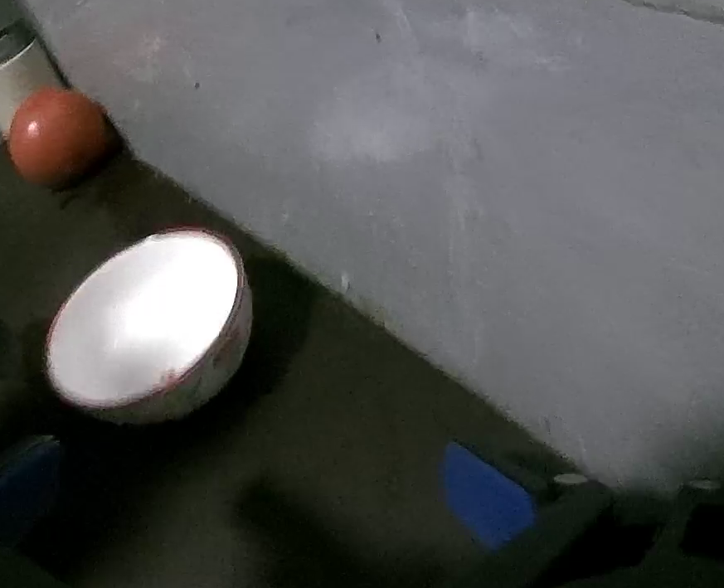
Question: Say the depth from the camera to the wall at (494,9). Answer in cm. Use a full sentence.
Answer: The distance from the camera to the wall at (494,9) is 9.1 centimeters.

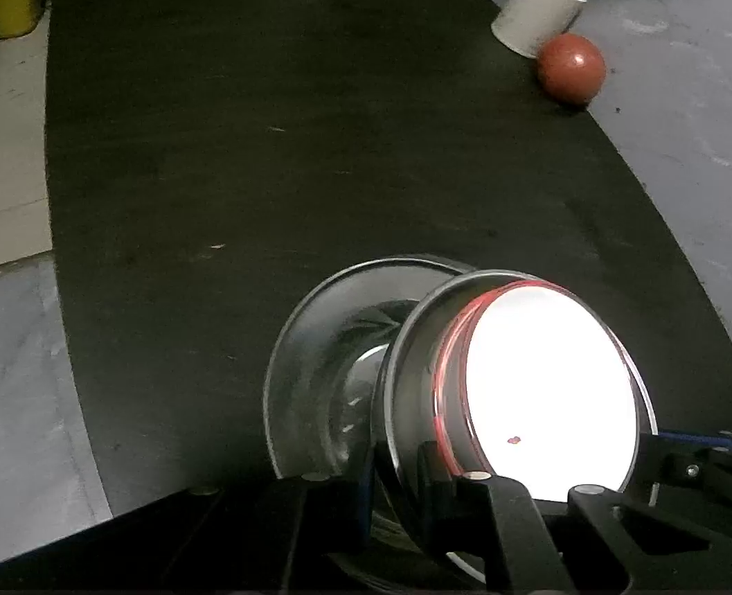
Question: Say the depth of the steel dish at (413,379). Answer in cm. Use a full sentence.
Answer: The distance from the camera to the steel dish at (413,379) is 15.9 centimeters.

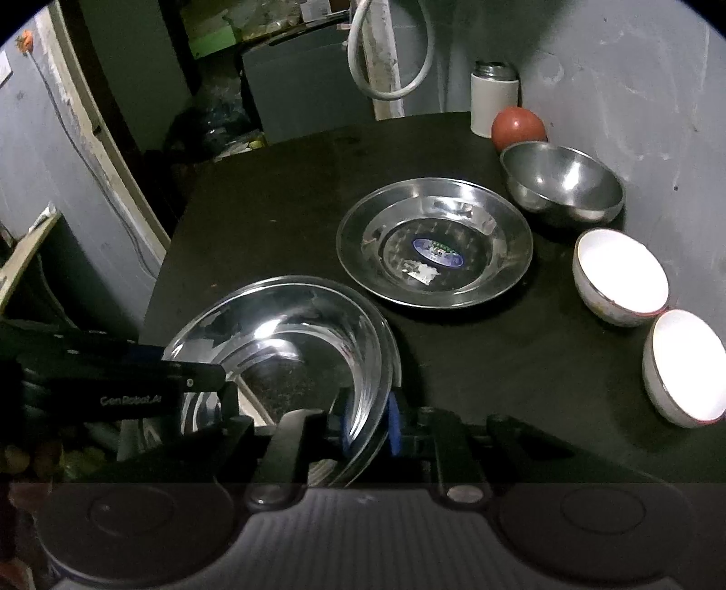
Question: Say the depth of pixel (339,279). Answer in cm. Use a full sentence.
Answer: The distance from the camera to pixel (339,279) is 27.8 centimeters.

